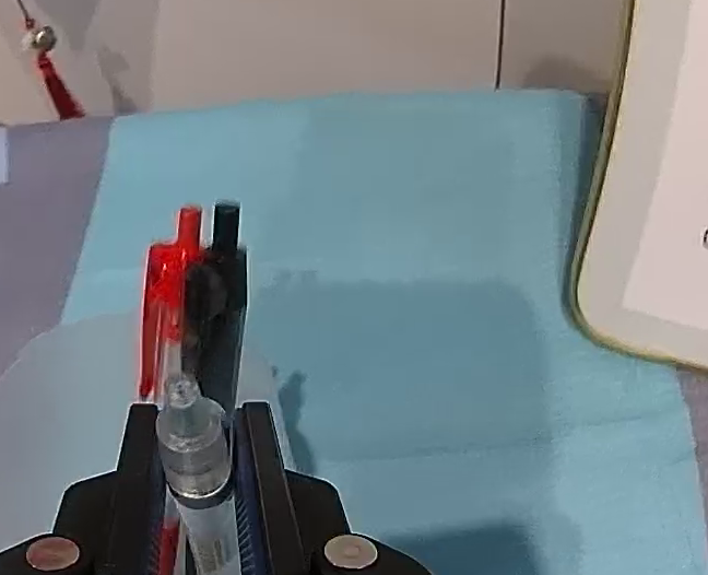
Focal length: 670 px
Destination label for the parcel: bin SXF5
(1) Is it the case that the point @ (63, 433) lies farther from the camera than the spot at pixel (668, 6)? Answer in JSON.
Solution: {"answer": false}
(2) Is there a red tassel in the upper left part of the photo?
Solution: Yes, a red tassel is visible in the upper left.
(3) how far is it the spot at pixel (674, 22) to the spot at pixel (476, 171)
Measure in m. Answer in JSON.
Solution: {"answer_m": 0.132}
(4) Not the pixel distance, the real one: how far is the spot at pixel (635, 398) from the point @ (63, 433), in m? Answer in JSON.
Solution: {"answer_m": 0.200}
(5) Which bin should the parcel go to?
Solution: Bin SXF5
(6) Please identify which of the spot at pixel (674, 22) and the spot at pixel (476, 171) is nearest the camera. Answer in JSON.
Solution: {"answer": "spot at pixel (674, 22)"}
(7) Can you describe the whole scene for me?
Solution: A black two-jaw gripper reaches in from the bottom of the view, with a clear plastic cylindrical item between its jaws and red and black pens just beyond. Below them is a light blue sheet over a greyish-purple surface. A pale panel with rounded corners is on the right, and a red tassel hangs at the upper left.
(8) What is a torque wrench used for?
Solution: It is used to tighten a bolt or nut to a specific torque.
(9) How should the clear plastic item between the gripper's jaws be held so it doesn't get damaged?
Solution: Grip it gently but steadily, since squeezing too hard could crack or bend the clear plastic.
